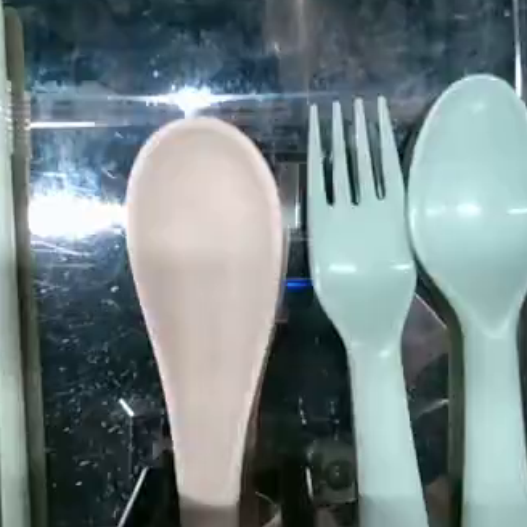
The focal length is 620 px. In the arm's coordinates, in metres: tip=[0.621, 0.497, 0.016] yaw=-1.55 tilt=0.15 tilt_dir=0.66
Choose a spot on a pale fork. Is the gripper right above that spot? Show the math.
Pale fork: pixel (365, 307)
Going straight down, the gripper lands at: (229, 493)
Gap right in the picture ≈ 0.033 m
Gap up in the picture ≈ 0.047 m
Picture right, in the arm's axes = (cos(yaw), sin(yaw)) = (cos(-1.55), sin(-1.55)) = (0.021, -1.000)
Picture up, in the arm's axes = (-sin(yaw), cos(yaw)) = (1.000, 0.021)
Move = gap right * picture right + gap up * picture up = 0.033 * (0.021, -1.000) + 0.047 * (1.000, 0.021) = (0.048, -0.032) m
Goal = tip + move = (0.621, 0.497) + (0.048, -0.032) = (0.669, 0.465) m
Length of the move = sqrt(0.048^2 + (-0.032)^2) = 0.058 m
Lined up (within 0.02 m)? 0.058 >= 0.02, so no
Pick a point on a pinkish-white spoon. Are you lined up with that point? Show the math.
Pinkish-white spoon: pixel (203, 275)
Going straight down, the gripper lands at: (229, 493)
Gap right in the picture ≈ -0.004 m
Gap up in the picture ≈ 0.055 m
Picture right, in the arm's axes = (cos(yaw), sin(yaw)) = (cos(-1.55), sin(-1.55)) = (0.021, -1.000)
Picture up, in the arm's axes = (-sin(yaw), cos(yaw)) = (1.000, 0.021)
Move = gap right * picture right + gap up * picture up = -0.004 * (0.021, -1.000) + 0.055 * (1.000, 0.021) = (0.055, 0.005) m
Goal = tip + move = (0.621, 0.497) + (0.055, 0.005) = (0.676, 0.502) m
Length of the move = sqrt(0.055^2 + 0.005^2) = 0.055 m
Lined up (within 0.02 m)? 0.055 >= 0.02, so no
